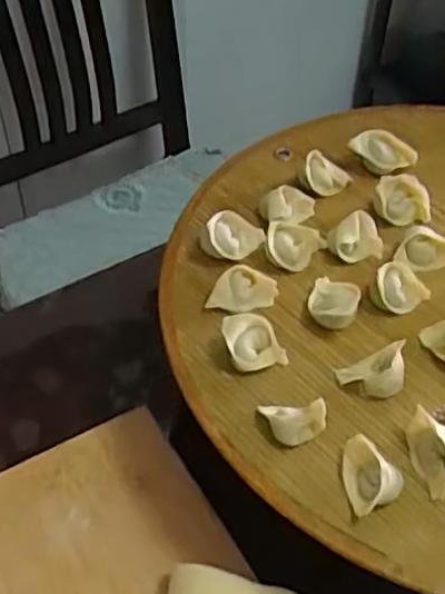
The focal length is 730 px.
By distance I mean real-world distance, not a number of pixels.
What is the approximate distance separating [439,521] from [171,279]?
0.801ft

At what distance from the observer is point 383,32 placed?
1.684 metres

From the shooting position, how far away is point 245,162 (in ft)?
2.064

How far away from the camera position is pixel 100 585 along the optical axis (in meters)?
0.493

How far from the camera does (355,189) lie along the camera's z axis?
1.988ft

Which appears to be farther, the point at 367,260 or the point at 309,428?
the point at 367,260

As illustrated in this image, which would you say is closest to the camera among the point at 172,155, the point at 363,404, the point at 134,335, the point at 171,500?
the point at 363,404

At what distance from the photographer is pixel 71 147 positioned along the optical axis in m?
1.237

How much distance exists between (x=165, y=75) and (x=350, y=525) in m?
1.357

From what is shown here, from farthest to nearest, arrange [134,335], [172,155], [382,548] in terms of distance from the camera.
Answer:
[172,155] > [134,335] > [382,548]

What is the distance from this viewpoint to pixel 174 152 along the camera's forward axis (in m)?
1.350

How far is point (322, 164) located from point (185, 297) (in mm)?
174

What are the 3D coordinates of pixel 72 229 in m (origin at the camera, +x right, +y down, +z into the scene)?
(-0.249, -0.112, 1.220)

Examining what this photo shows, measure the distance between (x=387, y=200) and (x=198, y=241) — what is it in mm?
154

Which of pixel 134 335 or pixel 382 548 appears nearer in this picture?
pixel 382 548

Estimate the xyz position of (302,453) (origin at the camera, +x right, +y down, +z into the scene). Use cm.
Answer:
(4.8, 9.5, 44.2)

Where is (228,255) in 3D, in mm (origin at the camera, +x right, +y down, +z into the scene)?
(5, -31, 550)

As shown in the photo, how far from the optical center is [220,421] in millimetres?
457

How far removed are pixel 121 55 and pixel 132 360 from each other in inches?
40.11

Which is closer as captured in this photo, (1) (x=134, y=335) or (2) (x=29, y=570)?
(2) (x=29, y=570)

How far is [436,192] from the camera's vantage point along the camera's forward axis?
0.606 m

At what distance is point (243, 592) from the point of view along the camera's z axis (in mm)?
444

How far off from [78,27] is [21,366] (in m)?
0.941
